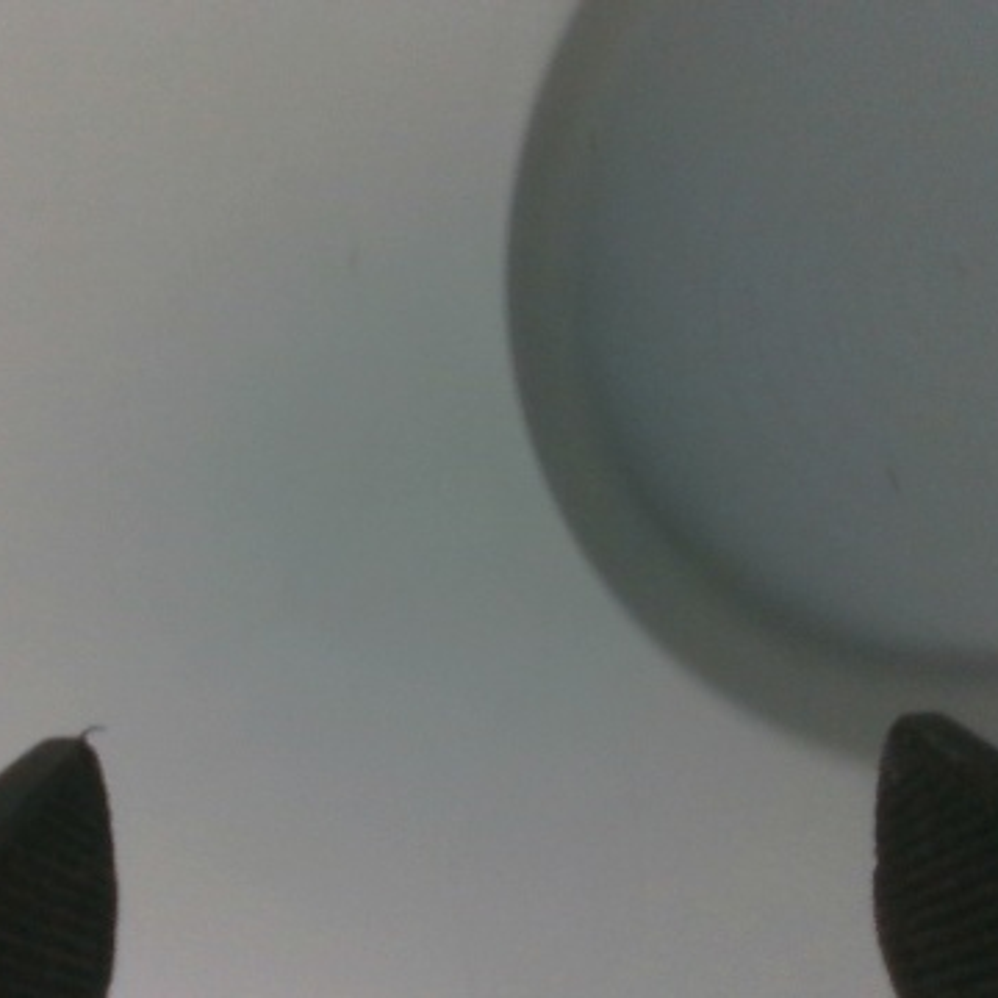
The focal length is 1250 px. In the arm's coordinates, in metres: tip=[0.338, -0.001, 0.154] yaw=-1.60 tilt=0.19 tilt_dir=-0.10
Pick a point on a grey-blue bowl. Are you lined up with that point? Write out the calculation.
Grey-blue bowl: pixel (952, 334)
Spot straight below the gripper: (465, 535)
Gap right in the image ≈ 0.095 m
Gap up in the image ≈ 0.037 m
Image right, in the arm's axes = (cos(yaw), sin(yaw)) = (cos(-1.60), sin(-1.60)) = (-0.029, -1.000)
Image up, in the arm's axes = (-sin(yaw), cos(yaw)) = (1.000, -0.029)
Move = gap right × image right + gap up × image up = 0.095 × (-0.029, -1.000) + 0.037 × (1.000, -0.029) = (0.034, -0.096) m
Goal = tip + move = (0.338, -0.001) + (0.034, -0.096) = (0.372, -0.097) m
Distance to move = √(0.034² + (-0.096)²) = 0.102 m
Lined up (within 0.02 m)? 0.102 ≥ 0.02, so no
